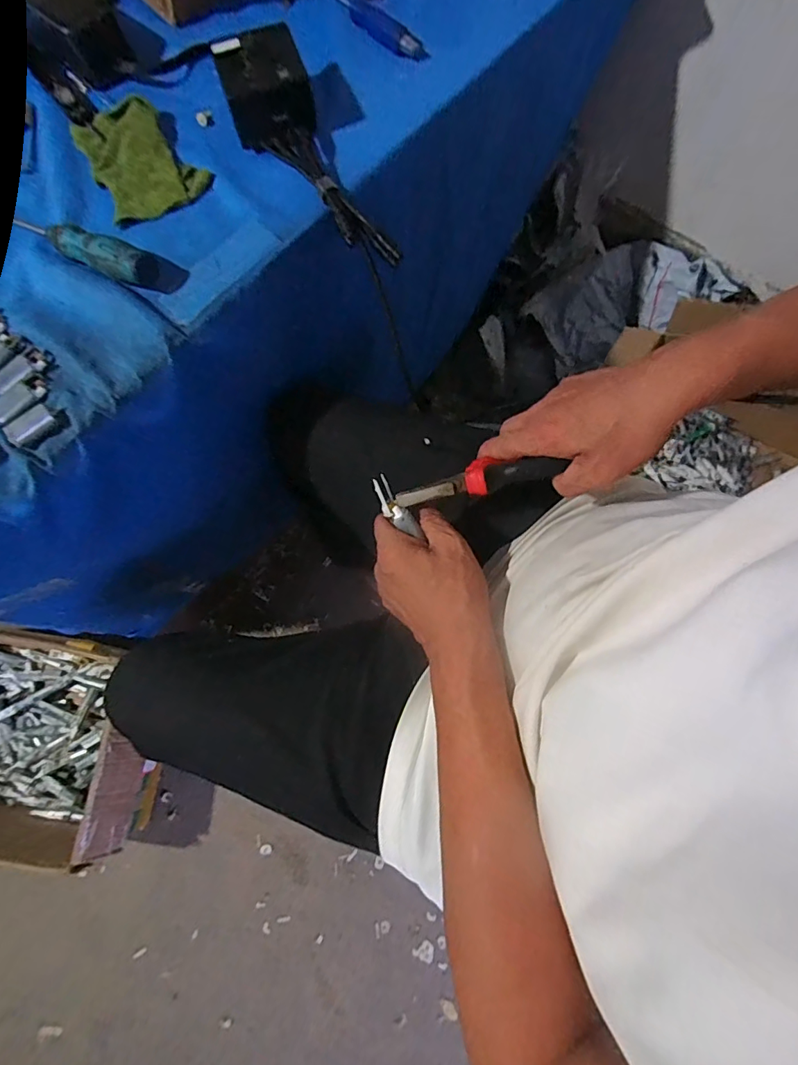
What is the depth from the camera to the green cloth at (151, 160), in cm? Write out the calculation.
Edge pixels: (116, 105), (172, 212)
Physical size across the view ~ 11.2 cm
Size in pixels = sqrt((172 - 116)**2 + (212 - 105)**2) = 121 px
Focal length ~ 480 px
Depth = focal length * physical size / size in pixels = 480 * 11.2 / 121 = 44.4 cm
